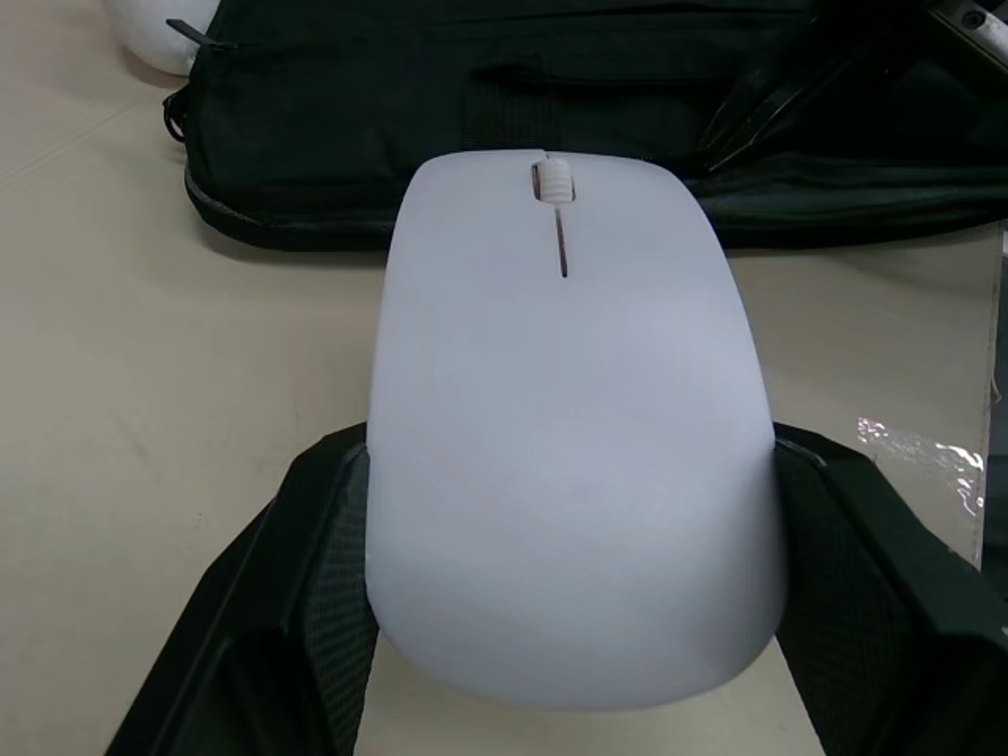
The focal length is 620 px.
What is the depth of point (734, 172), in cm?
22.7
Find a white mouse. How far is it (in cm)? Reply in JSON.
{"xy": [575, 534], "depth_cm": 7.5}
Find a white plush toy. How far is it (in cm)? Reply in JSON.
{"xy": [142, 30], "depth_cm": 29.0}
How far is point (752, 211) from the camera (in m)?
0.225
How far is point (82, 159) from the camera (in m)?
0.268
